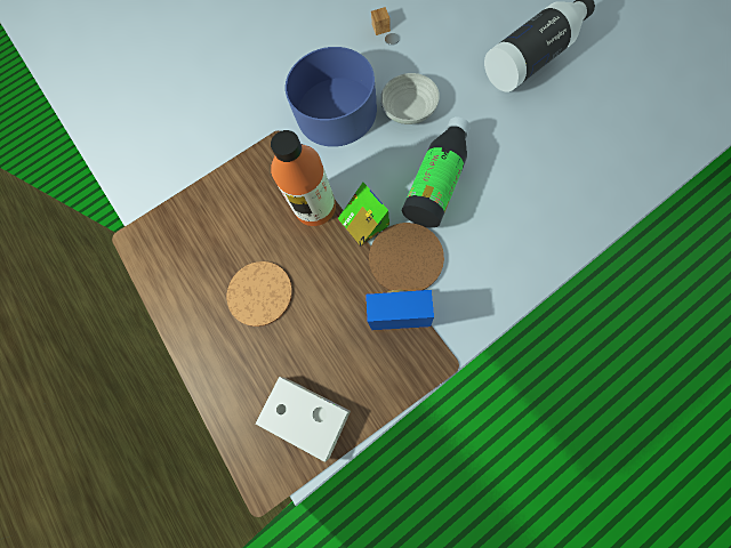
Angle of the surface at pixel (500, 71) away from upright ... 0°
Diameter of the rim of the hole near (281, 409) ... 1.2 centimeters
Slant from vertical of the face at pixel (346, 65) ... 1°
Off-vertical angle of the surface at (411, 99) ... 90°
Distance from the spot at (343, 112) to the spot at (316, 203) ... 18.5 centimeters
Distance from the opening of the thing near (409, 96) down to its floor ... 2.0 centimeters
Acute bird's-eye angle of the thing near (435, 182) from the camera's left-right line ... 67°
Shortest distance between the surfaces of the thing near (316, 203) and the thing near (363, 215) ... 0.8 centimeters
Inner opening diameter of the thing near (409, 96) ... 7.8 centimeters
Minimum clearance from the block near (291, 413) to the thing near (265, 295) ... 7.1 centimeters
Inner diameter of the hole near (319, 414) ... 1.6 centimeters
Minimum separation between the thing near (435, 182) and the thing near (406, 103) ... 3.1 centimeters
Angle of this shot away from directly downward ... 18°
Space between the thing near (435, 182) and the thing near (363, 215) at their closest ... 1.8 centimeters
